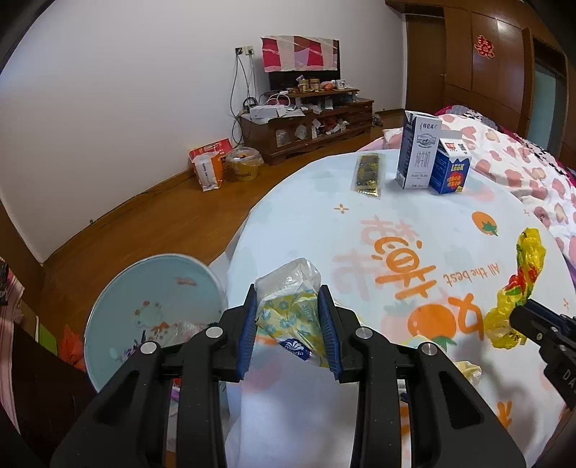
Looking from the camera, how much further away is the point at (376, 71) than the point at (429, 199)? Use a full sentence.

The extra depth of the point at (376, 71) over the point at (429, 199) is 7.0 feet.

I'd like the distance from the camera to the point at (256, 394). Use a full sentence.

Judging by eye, the point at (256, 394) is 0.5 feet from the camera.

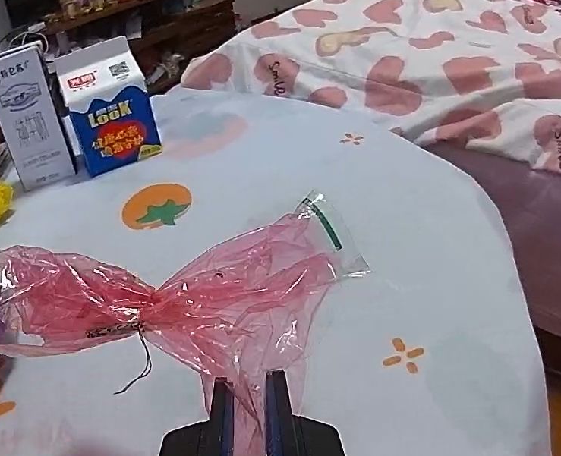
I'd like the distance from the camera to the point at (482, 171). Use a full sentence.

Judging by eye, the point at (482, 171) is 2.3 feet from the camera.

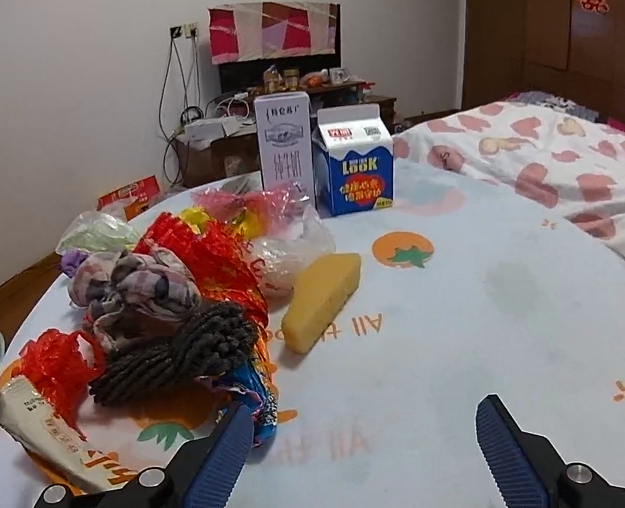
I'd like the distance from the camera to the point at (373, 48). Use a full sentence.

Judging by eye, the point at (373, 48) is 9.0 feet from the camera.

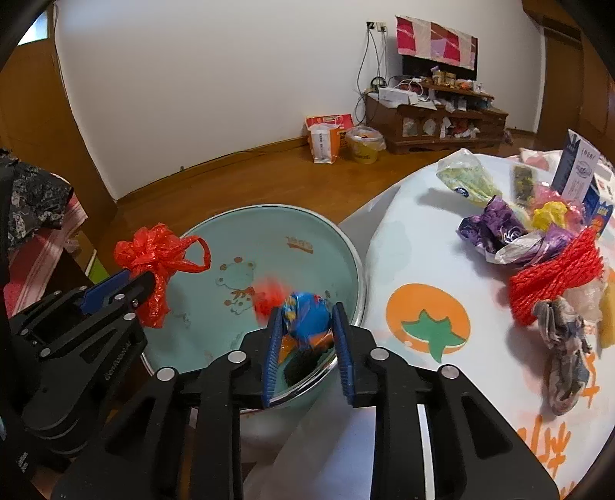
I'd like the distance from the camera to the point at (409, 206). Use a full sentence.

Judging by eye, the point at (409, 206) is 0.7 feet from the camera.

